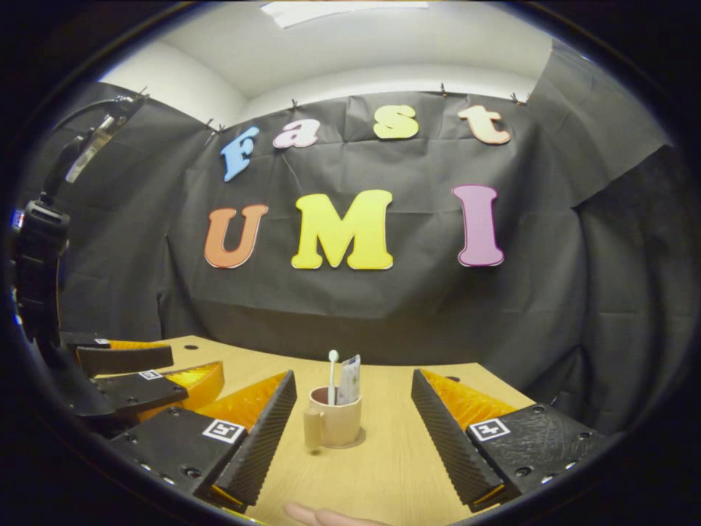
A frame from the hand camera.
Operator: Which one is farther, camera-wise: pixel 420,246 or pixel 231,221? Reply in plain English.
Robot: Of pixel 420,246 and pixel 231,221, the camera is farther from pixel 231,221.
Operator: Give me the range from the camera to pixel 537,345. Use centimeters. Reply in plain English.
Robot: The distance from the camera to pixel 537,345 is 53.1 cm.
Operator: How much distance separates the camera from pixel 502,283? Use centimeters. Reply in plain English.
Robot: Looking through the camera, pixel 502,283 is about 62.6 cm away.
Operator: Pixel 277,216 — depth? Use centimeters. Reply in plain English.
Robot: Relative to the camera, pixel 277,216 sits at a depth of 91.1 cm.
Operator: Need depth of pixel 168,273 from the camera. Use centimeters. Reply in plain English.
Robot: The distance between the lens and pixel 168,273 is 95.6 cm.
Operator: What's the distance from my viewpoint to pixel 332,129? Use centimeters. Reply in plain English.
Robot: The scene depth at pixel 332,129 is 97.1 cm.
